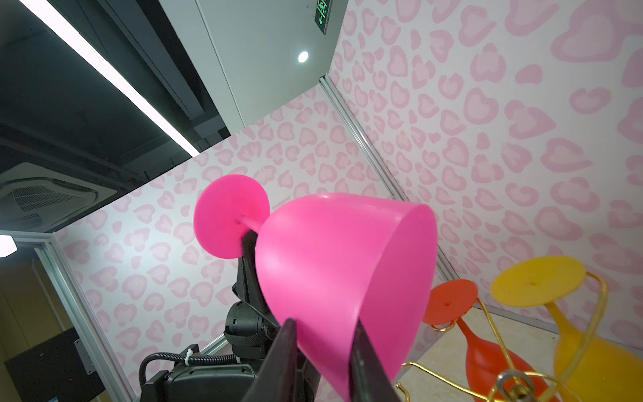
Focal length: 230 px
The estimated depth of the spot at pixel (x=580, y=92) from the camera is 33.2 cm.
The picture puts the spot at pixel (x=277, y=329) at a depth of 31.7 cm.
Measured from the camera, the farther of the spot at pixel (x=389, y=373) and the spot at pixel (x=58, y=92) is the spot at pixel (x=58, y=92).
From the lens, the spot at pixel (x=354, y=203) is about 10.2 cm away.
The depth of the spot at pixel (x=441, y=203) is 69.7 cm.
